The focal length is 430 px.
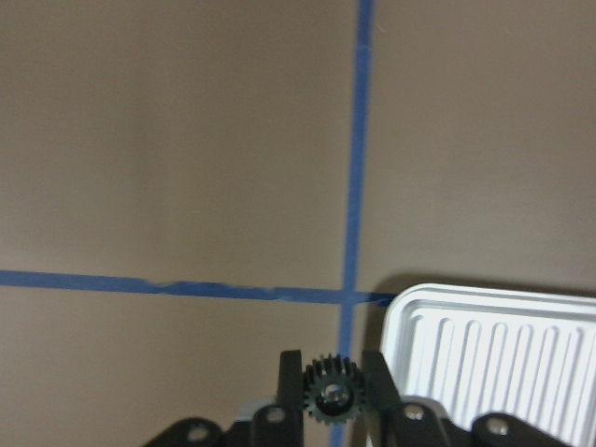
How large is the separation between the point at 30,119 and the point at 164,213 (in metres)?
0.095

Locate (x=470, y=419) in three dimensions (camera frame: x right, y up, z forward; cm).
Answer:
(12.5, -14.3, 31.5)

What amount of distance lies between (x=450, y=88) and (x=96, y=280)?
258 millimetres

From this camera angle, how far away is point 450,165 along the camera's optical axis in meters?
0.287

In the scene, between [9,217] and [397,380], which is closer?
[9,217]

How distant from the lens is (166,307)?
0.284 meters

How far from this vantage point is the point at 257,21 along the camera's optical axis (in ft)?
0.860

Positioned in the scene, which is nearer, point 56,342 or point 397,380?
point 56,342

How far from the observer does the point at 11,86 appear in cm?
25.4

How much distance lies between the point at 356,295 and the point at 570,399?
0.185 metres

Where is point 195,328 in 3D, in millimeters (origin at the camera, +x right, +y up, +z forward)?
(-68, -70, 289)

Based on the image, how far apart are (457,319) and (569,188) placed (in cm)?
11.9

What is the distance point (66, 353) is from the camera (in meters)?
0.282

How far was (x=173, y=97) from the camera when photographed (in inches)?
10.41

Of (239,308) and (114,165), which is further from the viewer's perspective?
(239,308)

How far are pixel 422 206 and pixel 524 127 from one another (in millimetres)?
85

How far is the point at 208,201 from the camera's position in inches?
10.88

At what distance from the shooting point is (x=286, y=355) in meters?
0.144

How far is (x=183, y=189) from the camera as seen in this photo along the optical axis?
274 millimetres

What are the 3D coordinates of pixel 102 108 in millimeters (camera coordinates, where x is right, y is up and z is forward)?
(-117, 69, 261)

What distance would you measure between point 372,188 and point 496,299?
0.119m
